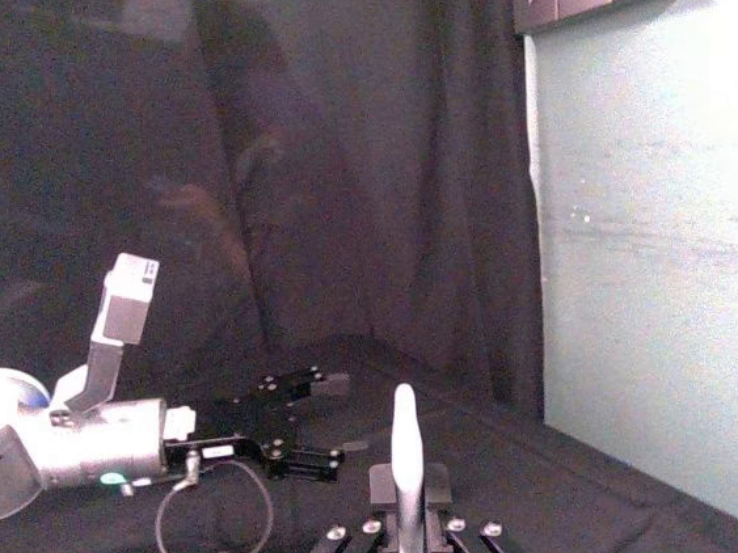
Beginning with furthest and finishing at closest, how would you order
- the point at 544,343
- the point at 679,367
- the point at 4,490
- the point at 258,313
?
the point at 544,343 > the point at 258,313 > the point at 679,367 > the point at 4,490

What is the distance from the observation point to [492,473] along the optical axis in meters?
0.499

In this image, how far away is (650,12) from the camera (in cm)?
67.9

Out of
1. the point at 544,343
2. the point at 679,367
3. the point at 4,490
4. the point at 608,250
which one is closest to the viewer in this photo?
the point at 4,490

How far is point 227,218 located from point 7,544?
0.497 meters

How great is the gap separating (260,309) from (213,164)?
0.248m

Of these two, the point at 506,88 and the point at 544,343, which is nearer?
the point at 506,88

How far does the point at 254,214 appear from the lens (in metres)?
0.832

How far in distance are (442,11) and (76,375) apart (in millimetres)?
749

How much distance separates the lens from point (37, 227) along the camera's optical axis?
72.1 cm

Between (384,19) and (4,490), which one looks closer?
(4,490)

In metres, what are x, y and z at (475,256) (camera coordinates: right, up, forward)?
(0.188, 0.036, 0.917)

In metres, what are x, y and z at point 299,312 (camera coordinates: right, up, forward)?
(-0.121, -0.063, 0.899)

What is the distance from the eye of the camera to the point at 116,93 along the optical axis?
0.718 metres

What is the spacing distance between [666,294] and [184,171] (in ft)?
2.390

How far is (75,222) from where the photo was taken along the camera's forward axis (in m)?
0.737

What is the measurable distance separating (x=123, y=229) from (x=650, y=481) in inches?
28.86

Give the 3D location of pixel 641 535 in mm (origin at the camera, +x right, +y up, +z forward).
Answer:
(216, -206, 400)

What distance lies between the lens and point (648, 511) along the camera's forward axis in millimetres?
422

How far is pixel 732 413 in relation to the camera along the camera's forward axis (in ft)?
2.254

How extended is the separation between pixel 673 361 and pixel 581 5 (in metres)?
0.524

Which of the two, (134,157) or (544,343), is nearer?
(134,157)

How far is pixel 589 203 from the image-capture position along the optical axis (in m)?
0.818
